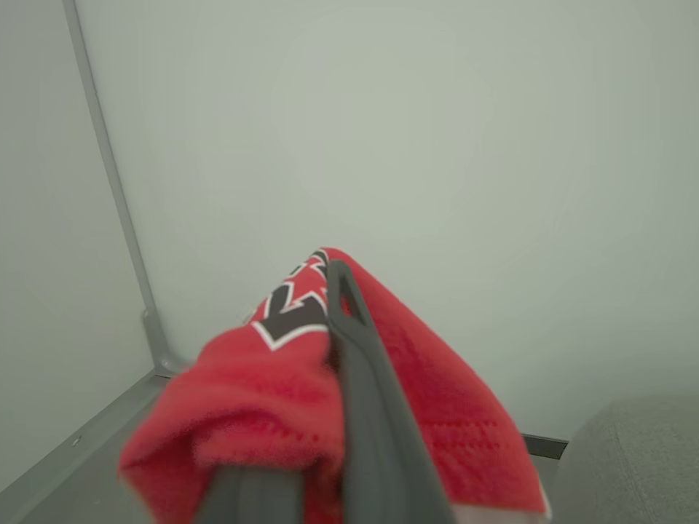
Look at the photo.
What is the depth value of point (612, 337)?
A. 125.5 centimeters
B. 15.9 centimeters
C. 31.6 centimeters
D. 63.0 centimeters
D. 63.0 centimeters
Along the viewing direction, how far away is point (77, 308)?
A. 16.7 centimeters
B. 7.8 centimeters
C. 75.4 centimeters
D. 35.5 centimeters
C. 75.4 centimeters
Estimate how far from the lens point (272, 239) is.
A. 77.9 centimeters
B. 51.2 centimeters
A. 77.9 centimeters
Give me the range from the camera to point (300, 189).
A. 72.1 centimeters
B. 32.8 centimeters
A. 72.1 centimeters
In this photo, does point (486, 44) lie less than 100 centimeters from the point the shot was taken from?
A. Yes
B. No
A. Yes
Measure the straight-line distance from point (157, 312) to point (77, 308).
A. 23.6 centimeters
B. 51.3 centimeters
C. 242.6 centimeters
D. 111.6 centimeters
A. 23.6 centimeters
